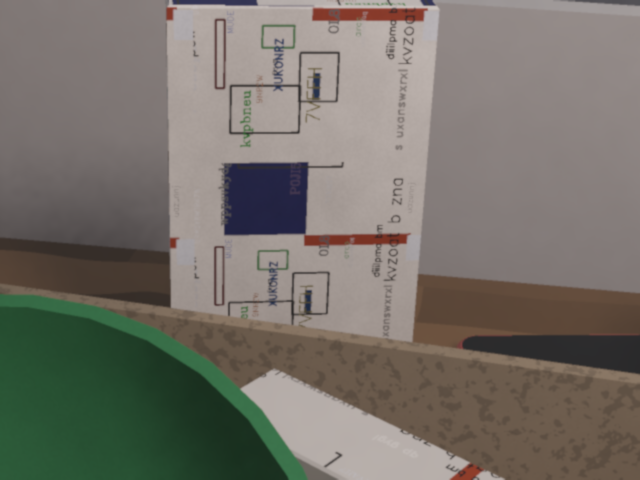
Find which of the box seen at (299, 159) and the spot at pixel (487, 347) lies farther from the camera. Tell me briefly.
The farther one is the spot at pixel (487, 347).
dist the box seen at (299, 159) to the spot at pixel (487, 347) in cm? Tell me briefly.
15.4 cm
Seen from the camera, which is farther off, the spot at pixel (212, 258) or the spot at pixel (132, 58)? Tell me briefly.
That would be the spot at pixel (132, 58).
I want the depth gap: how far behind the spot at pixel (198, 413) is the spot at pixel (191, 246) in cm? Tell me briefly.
The spot at pixel (191, 246) is farther by 17.8 cm.
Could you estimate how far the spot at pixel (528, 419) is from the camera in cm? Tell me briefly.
Depth: 38.8 cm.
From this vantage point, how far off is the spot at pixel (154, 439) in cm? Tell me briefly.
Approximately 25.0 cm.
